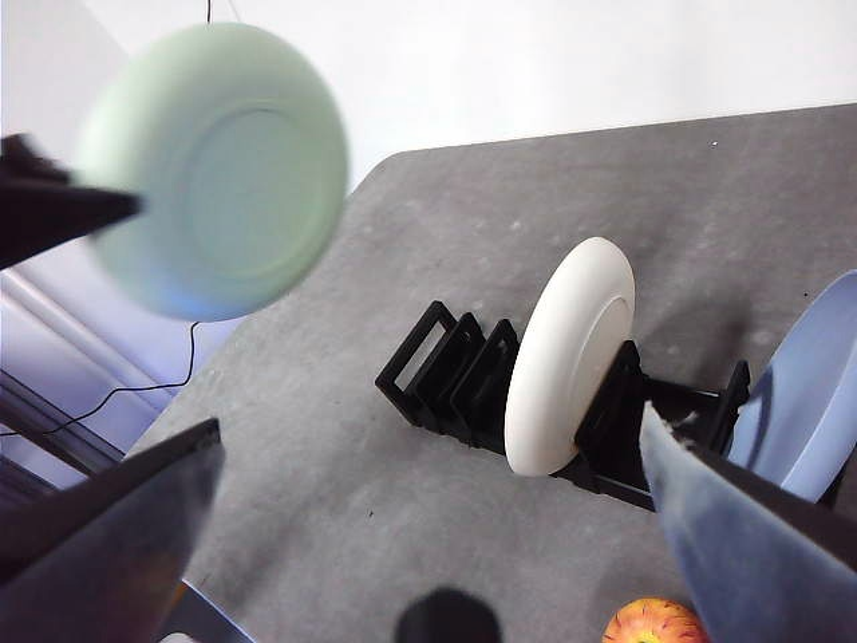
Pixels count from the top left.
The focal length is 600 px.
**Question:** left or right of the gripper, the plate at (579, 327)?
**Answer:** Right

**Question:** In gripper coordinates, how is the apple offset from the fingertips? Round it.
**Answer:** Right by 13cm; down by 24cm; forward by 17cm

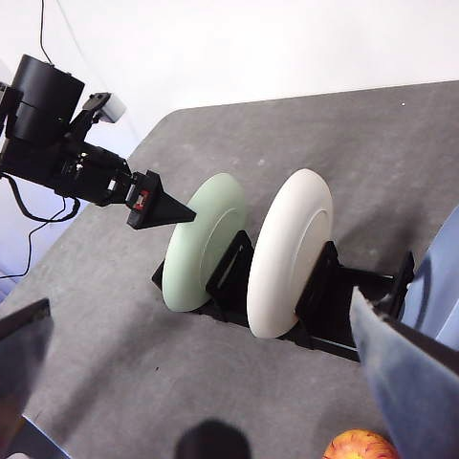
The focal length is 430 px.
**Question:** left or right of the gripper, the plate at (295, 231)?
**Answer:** Right

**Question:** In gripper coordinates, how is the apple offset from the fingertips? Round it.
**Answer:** Right by 13cm; down by 24cm; forward by 17cm

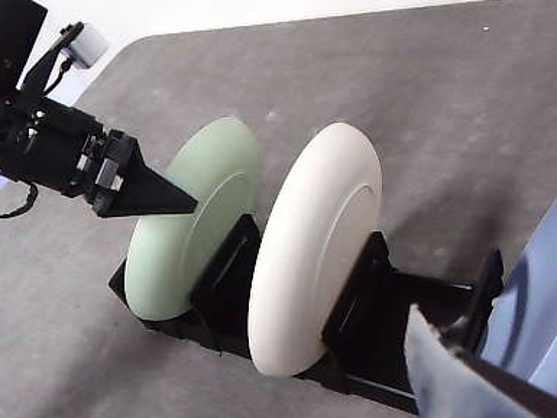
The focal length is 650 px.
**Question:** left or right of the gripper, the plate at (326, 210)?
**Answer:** Right

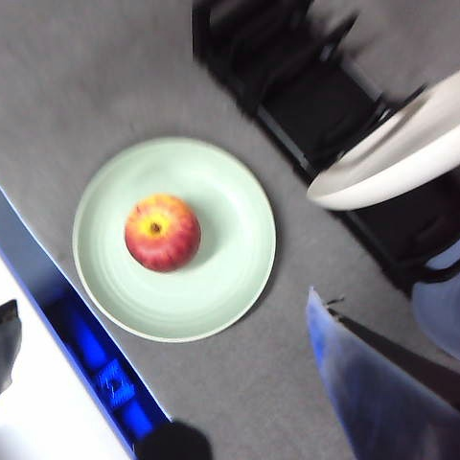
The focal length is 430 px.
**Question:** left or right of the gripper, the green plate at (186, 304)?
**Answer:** Right

